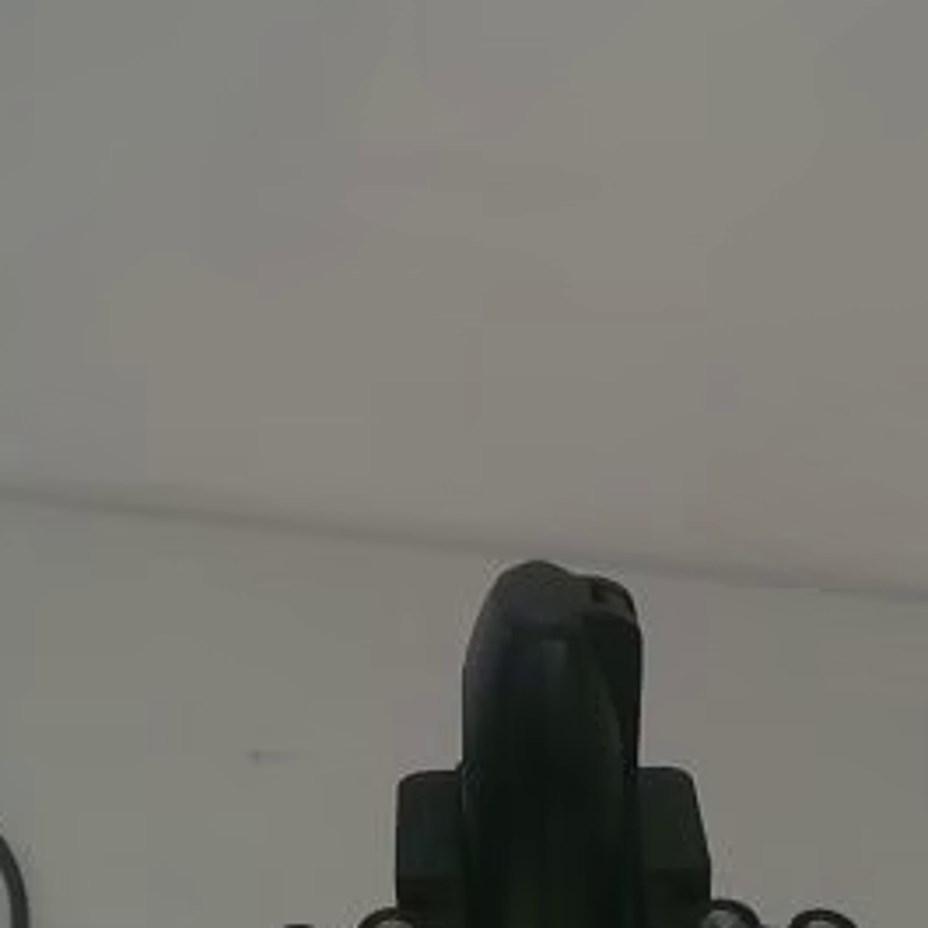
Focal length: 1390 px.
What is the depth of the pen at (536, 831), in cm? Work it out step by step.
Real size ≈ 1.9 cm
Endpoints: (463, 830), (638, 833)
Size in the image = √((638 − 463)² + (833 − 830)²) = 175 px
Depth = focal length × real size / size in the image = 1390 × 1.9 / 175 = 15.1 cm
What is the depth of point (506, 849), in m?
0.150
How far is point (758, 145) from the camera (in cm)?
49.3
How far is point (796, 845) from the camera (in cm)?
41.4
